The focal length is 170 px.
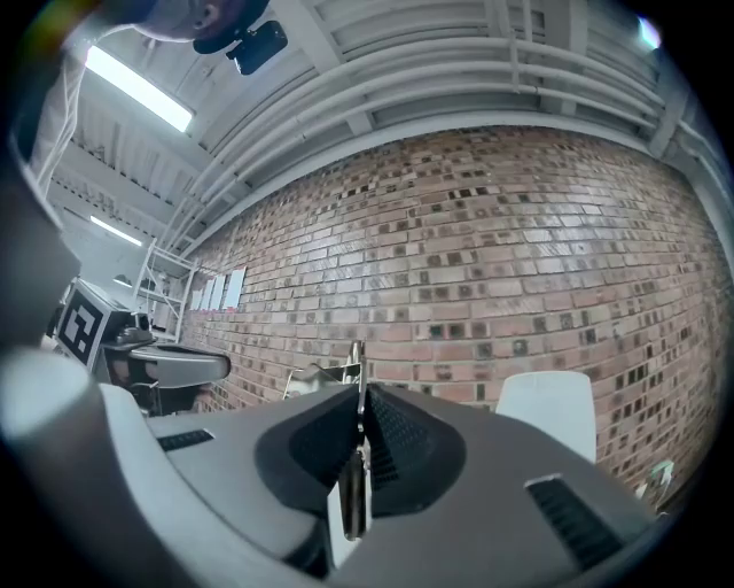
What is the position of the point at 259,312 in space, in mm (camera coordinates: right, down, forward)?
(-560, 111, 822)

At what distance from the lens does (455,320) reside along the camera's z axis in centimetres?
47.6

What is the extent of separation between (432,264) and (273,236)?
959 millimetres

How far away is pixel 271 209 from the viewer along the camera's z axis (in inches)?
44.67

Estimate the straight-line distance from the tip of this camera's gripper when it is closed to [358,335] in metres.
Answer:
0.486

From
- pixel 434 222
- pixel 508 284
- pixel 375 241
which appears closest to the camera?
pixel 508 284

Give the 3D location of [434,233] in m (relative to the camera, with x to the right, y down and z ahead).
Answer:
(0.249, -0.213, 0.586)

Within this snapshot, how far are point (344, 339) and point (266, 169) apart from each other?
6.061 feet

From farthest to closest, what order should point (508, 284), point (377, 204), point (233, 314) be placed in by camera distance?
1. point (233, 314)
2. point (377, 204)
3. point (508, 284)

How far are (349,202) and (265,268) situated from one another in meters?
0.600

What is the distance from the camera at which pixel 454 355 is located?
1.468 ft

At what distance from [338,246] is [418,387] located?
0.622 m

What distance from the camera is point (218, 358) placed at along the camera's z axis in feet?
0.454

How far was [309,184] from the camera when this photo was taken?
1031 mm

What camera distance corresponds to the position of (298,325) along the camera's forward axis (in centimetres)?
69.5

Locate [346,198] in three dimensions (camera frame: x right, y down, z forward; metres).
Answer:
(-0.098, -0.487, 0.825)

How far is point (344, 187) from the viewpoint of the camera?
0.862 m

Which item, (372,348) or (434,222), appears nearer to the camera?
(372,348)

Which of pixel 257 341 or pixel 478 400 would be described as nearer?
pixel 478 400

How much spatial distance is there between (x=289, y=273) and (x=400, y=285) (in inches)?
21.84

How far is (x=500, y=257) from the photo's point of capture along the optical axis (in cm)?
46.8

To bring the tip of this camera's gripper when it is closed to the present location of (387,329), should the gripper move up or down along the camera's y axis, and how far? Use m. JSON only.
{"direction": "down", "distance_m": 0.068}

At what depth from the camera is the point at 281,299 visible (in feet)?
2.570

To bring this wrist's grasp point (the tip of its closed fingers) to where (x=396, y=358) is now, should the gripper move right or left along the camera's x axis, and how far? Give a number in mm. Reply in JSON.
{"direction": "right", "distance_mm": 102}

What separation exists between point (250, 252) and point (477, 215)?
1.322m

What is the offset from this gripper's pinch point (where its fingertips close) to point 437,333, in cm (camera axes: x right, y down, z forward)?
(22.2, 7.2, 38.0)

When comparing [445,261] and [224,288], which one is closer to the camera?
[445,261]
